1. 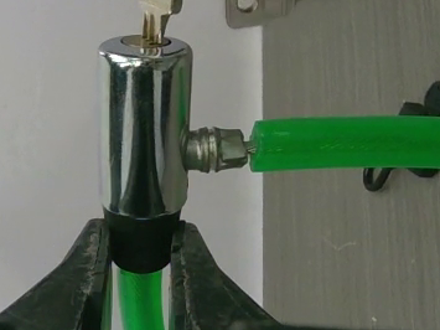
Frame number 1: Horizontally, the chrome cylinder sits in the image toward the left.
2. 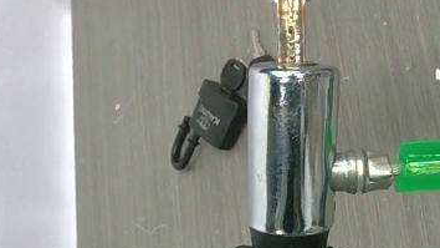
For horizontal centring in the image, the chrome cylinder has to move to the left.
